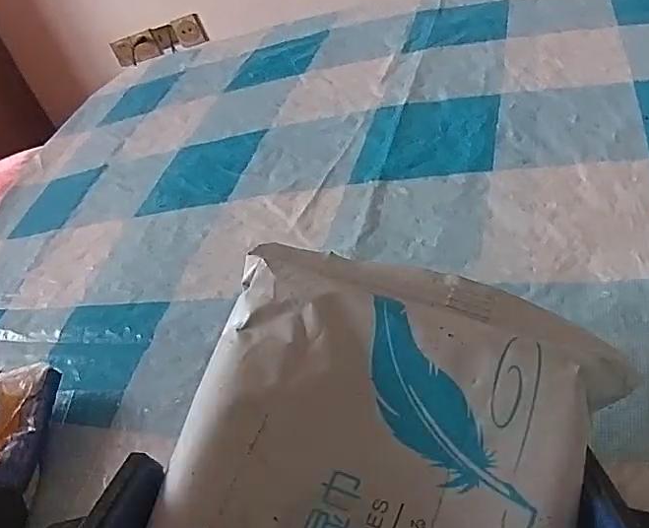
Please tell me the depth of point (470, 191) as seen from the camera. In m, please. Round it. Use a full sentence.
From where the picture was taken, point (470, 191) is about 0.20 m away.

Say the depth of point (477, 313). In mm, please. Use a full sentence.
From the viewpoint of this photo, point (477, 313) is 116 mm away.

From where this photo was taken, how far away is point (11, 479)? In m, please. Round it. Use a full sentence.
The depth of point (11, 479) is 0.17 m.

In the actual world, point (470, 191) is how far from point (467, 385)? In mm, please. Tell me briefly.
Straight-line distance, point (470, 191) to point (467, 385): 111 mm.

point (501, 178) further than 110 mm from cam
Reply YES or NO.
YES

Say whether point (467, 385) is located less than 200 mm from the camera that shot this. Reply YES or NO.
YES

